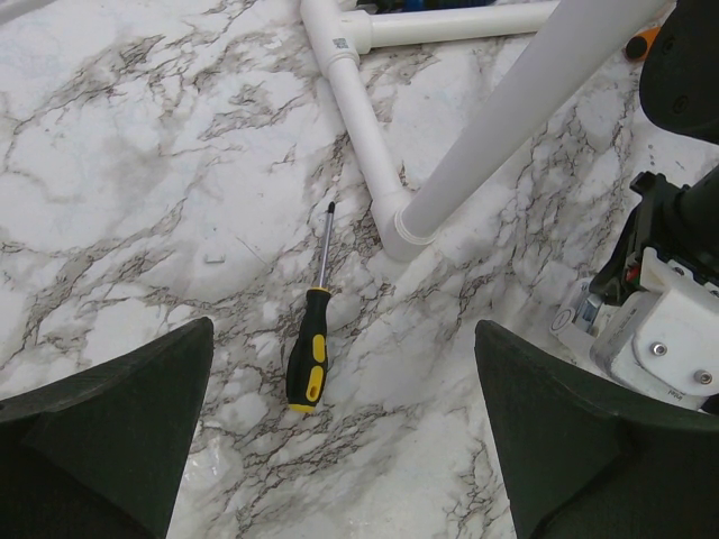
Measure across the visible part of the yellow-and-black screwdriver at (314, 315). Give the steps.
True size ≈ 15.8 cm
Edge pixels: (300, 411), (332, 203)
Size in pixels = √((332 - 300)² + (411 - 203)²) = 210 px
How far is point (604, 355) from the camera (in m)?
0.207
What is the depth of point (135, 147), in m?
0.330
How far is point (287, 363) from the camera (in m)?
0.309
